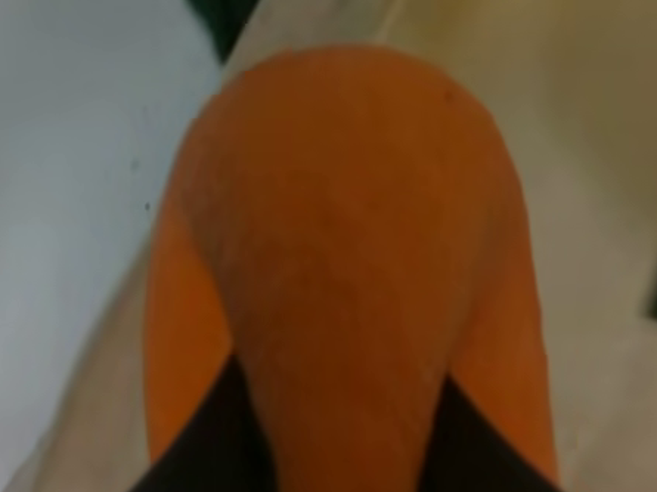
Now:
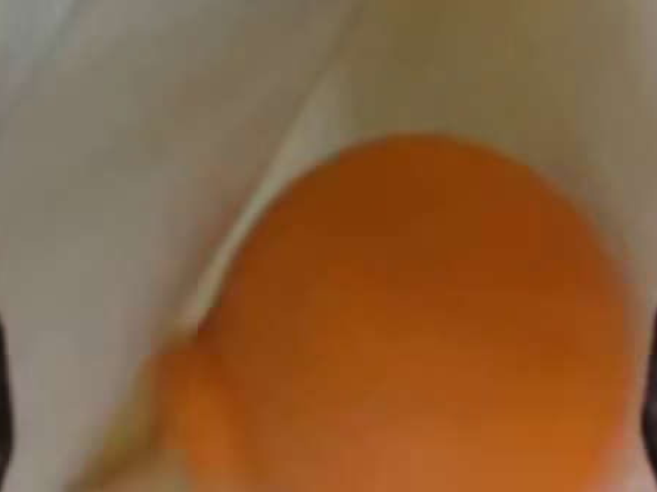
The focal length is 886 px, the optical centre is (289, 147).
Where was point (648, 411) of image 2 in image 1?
on the gripper
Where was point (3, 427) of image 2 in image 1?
on the gripper
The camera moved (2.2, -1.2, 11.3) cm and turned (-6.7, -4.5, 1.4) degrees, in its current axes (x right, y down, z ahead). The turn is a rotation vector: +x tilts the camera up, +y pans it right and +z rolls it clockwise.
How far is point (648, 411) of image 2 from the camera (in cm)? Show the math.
Match in image 1: it moves with the camera, so can't triangulate
Estimated depth ≈ 12.0 cm
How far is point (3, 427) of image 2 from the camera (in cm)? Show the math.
Match in image 1: it moves with the camera, so can't triangulate
Estimated depth ≈ 11.7 cm
